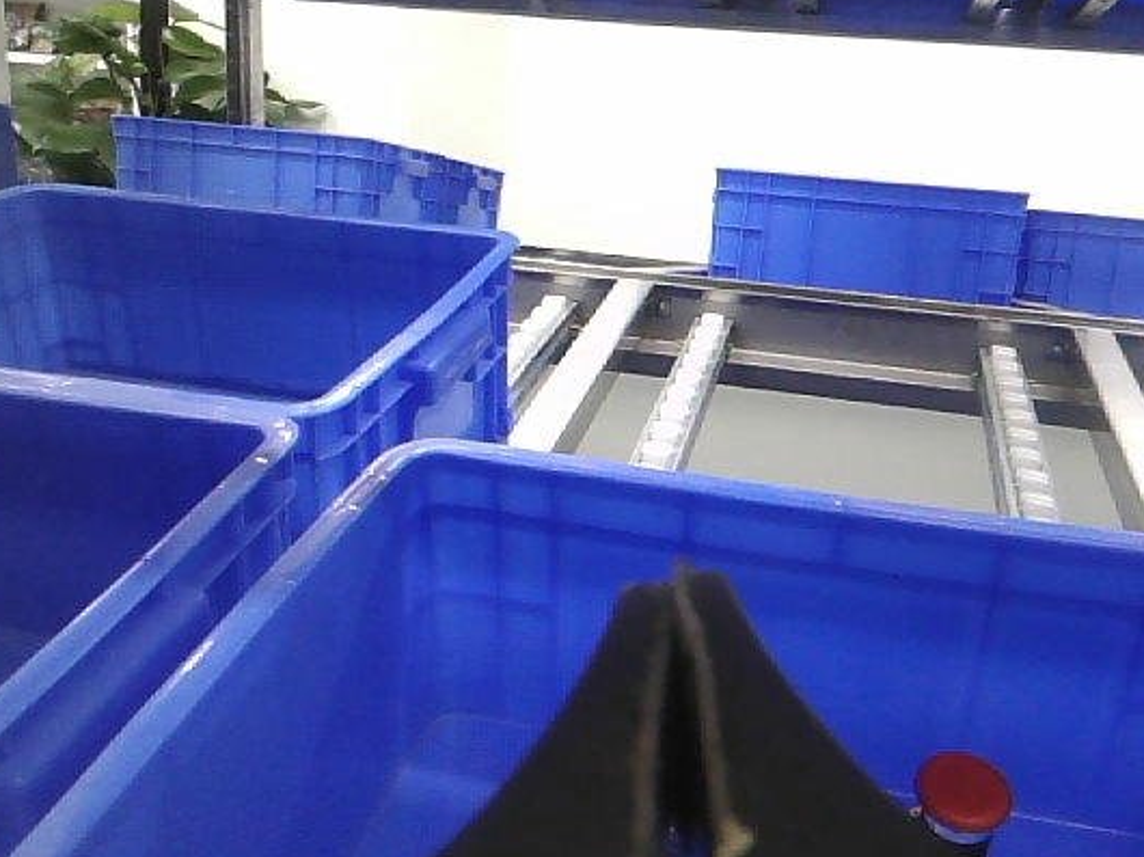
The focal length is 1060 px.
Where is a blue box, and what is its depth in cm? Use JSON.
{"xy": [907, 240], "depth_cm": 148.2}
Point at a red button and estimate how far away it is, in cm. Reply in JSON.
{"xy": [965, 793], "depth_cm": 43.8}
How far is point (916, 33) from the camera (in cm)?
202.7
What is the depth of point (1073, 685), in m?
0.484
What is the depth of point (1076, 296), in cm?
176.9
